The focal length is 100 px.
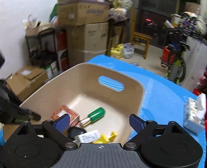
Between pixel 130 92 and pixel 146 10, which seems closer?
pixel 130 92

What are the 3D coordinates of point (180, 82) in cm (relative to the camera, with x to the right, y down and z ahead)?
(113.2, -4.4, 121.6)

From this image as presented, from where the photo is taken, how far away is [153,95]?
15.56 inches

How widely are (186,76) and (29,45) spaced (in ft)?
6.705

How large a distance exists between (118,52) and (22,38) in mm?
1272

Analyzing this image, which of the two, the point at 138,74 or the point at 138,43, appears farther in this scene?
the point at 138,43

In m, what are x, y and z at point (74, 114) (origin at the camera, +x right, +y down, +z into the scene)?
(-0.075, 0.078, 0.250)

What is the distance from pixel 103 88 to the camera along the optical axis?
0.324m

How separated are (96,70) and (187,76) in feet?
4.685

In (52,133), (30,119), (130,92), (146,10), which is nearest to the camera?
(52,133)

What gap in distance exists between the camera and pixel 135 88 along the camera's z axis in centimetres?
26.2

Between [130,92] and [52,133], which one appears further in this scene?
[130,92]

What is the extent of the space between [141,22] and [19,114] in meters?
3.166

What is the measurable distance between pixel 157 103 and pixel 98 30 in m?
0.881

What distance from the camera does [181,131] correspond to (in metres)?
0.063

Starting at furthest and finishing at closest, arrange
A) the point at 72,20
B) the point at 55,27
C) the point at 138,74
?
the point at 55,27, the point at 72,20, the point at 138,74

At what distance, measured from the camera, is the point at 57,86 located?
0.824 ft

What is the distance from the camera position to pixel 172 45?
157.3 centimetres

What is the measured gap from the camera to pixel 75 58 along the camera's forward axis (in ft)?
3.385

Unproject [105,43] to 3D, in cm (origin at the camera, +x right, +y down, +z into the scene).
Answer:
(2.7, -48.3, 116.2)

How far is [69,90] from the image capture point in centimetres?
30.2

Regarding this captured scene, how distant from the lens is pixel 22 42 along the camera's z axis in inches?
32.21

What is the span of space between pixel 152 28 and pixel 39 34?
2844 millimetres
